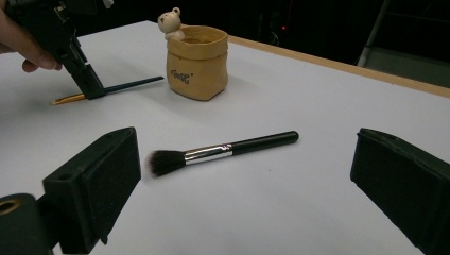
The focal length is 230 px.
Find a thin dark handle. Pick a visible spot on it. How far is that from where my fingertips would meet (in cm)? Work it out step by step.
Where the fingertips would meet: pixel (242, 140), depth ≈ 11.2 cm
Thin dark handle: pixel (267, 141), depth ≈ 23.0 cm
Forward = object depth − fingertip depth = 23.0 − 11.2 = 11.8 cm
Right of the fingertips ≈ 3.4 cm
Down from the fingertips ≈ 0.8 cm
Straight-line distance = √(forward² + right² + down²) = √(11.8² + 3.4² + 0.8²) = 12.3 cm
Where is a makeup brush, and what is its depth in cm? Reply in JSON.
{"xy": [166, 162], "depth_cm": 20.3}
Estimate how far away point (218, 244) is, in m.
0.159
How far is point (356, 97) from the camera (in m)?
0.320
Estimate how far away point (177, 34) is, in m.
0.276
